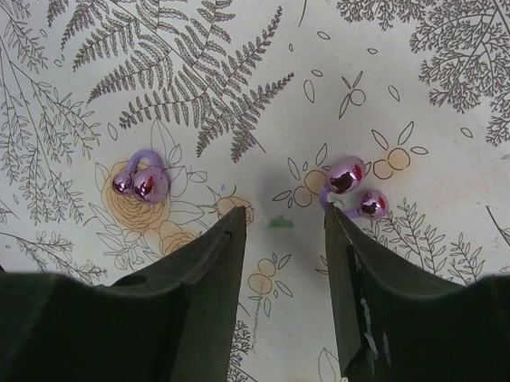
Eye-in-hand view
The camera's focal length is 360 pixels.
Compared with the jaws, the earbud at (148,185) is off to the left.
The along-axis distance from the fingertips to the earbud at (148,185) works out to 2.1 centimeters.
